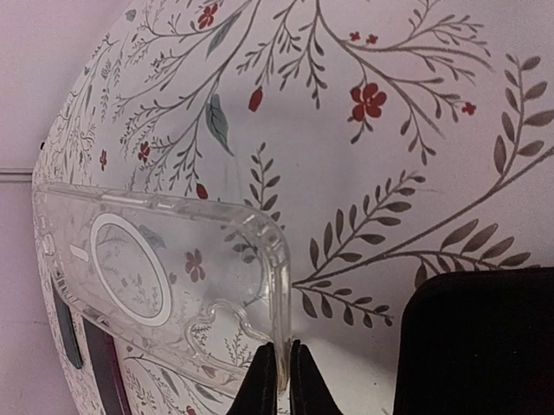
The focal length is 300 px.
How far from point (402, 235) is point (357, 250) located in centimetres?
1.6

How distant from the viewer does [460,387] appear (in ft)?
0.214

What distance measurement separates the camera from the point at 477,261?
70mm

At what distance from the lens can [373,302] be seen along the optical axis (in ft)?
0.294

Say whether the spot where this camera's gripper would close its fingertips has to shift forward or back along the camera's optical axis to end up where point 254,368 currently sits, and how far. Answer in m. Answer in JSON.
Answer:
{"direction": "back", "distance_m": 0.017}

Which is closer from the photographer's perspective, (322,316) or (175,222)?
(322,316)

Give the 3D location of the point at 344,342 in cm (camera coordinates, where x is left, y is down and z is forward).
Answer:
(-2.3, 4.9, 9.6)

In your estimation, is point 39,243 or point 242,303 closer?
point 242,303

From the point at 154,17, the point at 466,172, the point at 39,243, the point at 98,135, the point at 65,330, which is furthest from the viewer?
the point at 39,243

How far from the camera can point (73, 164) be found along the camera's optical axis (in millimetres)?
271

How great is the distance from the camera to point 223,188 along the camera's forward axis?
12.7 cm

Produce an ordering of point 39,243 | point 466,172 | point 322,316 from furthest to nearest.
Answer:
1. point 39,243
2. point 322,316
3. point 466,172

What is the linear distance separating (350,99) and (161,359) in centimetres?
18.7

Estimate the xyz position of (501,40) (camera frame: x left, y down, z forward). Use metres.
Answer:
(-0.067, -0.050, 0.061)

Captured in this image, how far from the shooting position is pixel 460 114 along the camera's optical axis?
7.2 centimetres

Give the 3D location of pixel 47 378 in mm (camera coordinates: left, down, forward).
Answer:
(560, 418, 474)

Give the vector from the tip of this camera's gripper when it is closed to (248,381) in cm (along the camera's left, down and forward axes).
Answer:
(0.9, -0.5, -2.4)

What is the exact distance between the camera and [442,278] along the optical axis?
0.072 m

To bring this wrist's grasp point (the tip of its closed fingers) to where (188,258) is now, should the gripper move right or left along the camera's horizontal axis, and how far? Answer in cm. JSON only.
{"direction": "left", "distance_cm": 4.5}

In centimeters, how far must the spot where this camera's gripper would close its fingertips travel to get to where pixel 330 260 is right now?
3.8

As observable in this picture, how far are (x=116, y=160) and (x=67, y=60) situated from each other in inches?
8.40

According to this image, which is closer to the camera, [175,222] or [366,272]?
[366,272]

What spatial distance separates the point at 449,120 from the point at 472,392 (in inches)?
3.25

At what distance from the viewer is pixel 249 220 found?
0.117 metres

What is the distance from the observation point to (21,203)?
53.2 cm

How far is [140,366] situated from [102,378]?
0.107 m

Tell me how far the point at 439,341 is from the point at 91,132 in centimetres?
29.7
